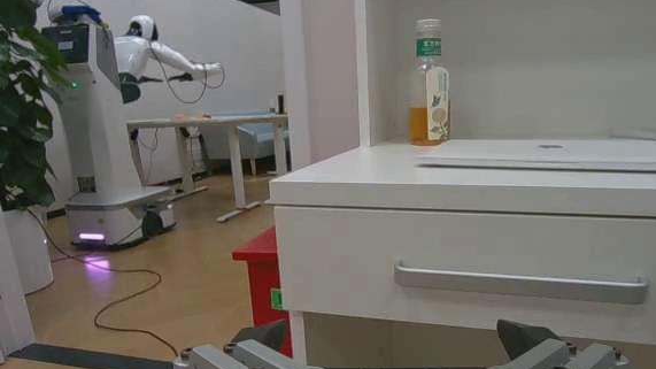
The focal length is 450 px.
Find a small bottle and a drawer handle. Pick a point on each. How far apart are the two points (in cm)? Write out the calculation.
Small bottle: pixel (430, 79), depth ≈ 68.7 cm
Drawer handle: pixel (503, 284), depth ≈ 38.7 cm
Difference in the image plane ≈ 27.2 cm
Depth difference = 68.7 − 38.7 = 30.0 cm
Distance = √(difference in the image plane² + depth difference²) = √(27.2² + 30.0²) = 40.5 cm
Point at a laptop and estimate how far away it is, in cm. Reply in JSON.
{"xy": [595, 160], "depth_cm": 43.8}
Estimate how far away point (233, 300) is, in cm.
183.3
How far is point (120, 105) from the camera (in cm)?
248.6
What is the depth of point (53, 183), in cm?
318.3
